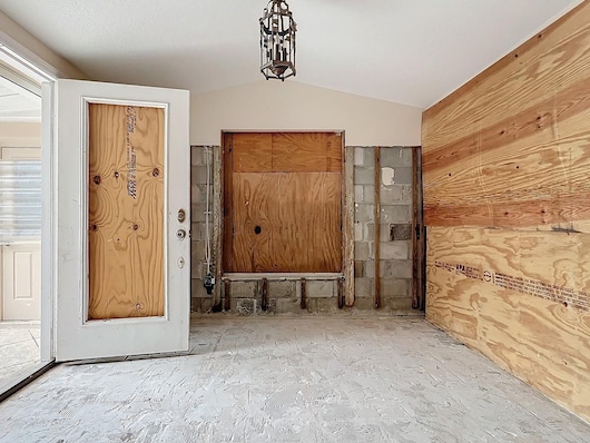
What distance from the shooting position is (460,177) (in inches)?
125

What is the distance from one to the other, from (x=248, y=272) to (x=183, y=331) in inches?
54.6

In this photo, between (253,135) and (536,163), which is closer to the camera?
(536,163)

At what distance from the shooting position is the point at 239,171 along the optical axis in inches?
161

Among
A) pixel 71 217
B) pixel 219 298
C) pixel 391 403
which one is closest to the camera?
pixel 391 403

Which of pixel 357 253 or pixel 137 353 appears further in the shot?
pixel 357 253

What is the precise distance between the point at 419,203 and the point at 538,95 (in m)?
1.86

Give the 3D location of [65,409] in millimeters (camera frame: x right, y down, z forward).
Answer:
(-1229, 1002, 1938)

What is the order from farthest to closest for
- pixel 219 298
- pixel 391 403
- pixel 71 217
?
pixel 219 298 > pixel 71 217 > pixel 391 403

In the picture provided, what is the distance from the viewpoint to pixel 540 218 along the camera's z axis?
2234mm

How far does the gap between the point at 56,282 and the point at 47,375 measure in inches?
23.9

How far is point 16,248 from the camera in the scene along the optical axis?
12.5 feet

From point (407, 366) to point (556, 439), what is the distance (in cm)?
94

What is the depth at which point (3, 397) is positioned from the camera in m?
2.03

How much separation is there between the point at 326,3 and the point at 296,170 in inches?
73.1

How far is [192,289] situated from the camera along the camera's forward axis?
154 inches

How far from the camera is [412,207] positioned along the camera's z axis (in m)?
4.05

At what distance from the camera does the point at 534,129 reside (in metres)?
2.29

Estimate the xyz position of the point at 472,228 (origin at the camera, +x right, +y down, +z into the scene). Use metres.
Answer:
(1.38, 0.06, 2.98)

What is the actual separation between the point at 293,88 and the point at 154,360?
2.93 m

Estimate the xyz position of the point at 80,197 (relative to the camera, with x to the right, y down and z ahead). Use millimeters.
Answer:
(-1509, -167, 2561)

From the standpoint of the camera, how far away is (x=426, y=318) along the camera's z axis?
12.5ft

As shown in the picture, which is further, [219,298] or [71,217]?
[219,298]
